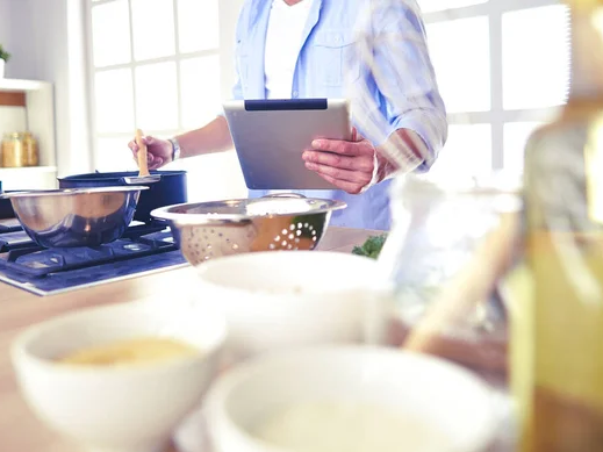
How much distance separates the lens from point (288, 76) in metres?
1.73

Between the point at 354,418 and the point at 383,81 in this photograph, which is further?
the point at 383,81

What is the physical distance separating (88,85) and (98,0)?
17.7 inches

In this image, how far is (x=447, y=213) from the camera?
0.36 meters

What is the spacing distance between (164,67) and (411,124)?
2063mm

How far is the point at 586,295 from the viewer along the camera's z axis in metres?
0.25

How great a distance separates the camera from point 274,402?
300 mm

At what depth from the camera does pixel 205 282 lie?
434 mm

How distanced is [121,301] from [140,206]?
507 mm

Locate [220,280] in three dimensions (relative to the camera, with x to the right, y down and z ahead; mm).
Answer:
(-61, 41, 479)

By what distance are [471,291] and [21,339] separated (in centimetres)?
24

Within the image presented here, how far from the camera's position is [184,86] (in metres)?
3.02

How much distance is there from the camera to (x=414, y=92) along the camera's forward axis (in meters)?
1.44

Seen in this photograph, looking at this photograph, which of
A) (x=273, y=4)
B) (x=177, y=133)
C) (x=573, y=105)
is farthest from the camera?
(x=177, y=133)

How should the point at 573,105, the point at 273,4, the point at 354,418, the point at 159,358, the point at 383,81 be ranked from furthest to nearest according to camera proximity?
the point at 273,4
the point at 383,81
the point at 159,358
the point at 354,418
the point at 573,105

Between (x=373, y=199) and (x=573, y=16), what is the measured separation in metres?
1.39

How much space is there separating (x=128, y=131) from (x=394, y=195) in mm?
3112

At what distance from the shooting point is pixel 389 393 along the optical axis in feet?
1.00

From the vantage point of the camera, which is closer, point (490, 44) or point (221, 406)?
point (221, 406)

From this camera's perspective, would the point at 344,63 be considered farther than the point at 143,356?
Yes

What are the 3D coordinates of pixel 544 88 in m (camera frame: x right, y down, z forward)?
(0.67, -0.38, 1.80)

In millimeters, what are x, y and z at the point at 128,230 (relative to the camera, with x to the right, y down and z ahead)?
(-305, 8, 1129)

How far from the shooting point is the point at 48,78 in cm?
354
